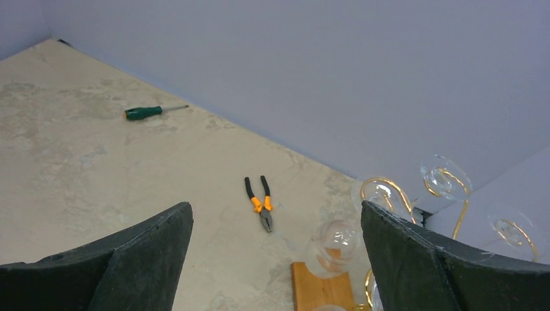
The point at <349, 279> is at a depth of 0.599 meters.
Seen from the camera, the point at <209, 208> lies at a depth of 0.605 meters.
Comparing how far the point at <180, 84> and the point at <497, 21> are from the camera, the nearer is the point at <497, 21>.
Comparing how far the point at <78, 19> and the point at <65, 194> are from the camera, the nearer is the point at <65, 194>.
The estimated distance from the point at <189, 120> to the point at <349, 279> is 0.544 meters.
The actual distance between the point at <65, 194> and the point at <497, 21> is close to 0.820 meters.
